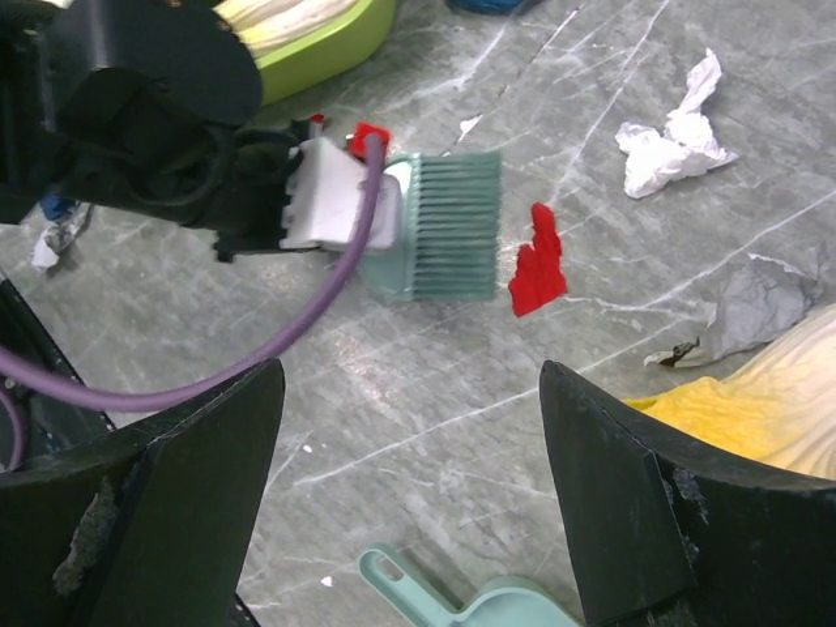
1. When the dustpan at pixel <515, 601> is moved to the teal brush at pixel <442, 255>, is the motion up or down in the image?
up
2. Hey, the gripper's getting a bit close to the dustpan at pixel <515, 601> — which way should it scoot sideways to line up?
right
3. Quick check: is the hand left or right of the teal brush at pixel <442, 255> in the frame?
left
4. i'm wondering: would 30 centimetres forward leave the fingertips short of the teal brush at pixel <442, 255>? (yes/no)
no
